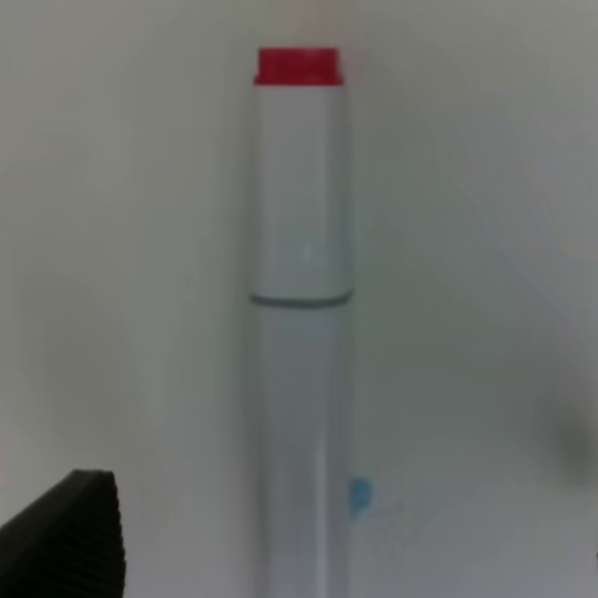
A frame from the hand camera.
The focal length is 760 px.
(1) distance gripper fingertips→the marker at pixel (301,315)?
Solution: 1.2 inches
